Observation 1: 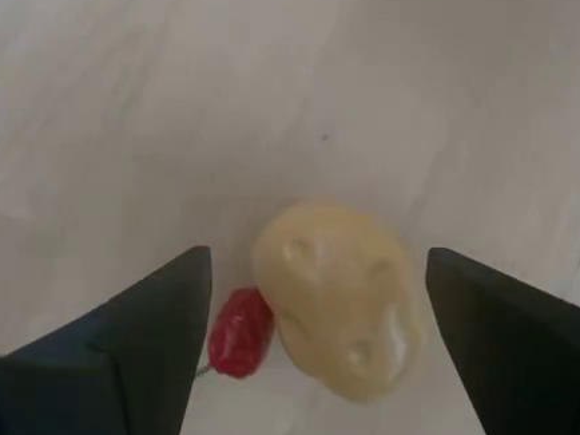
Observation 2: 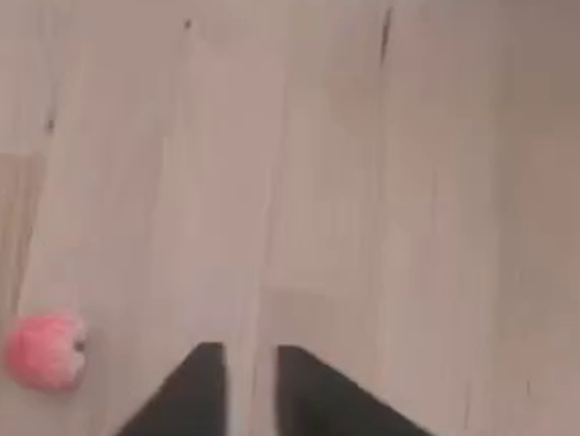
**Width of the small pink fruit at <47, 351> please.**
1 inch

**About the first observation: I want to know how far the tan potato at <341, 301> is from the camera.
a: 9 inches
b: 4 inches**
b

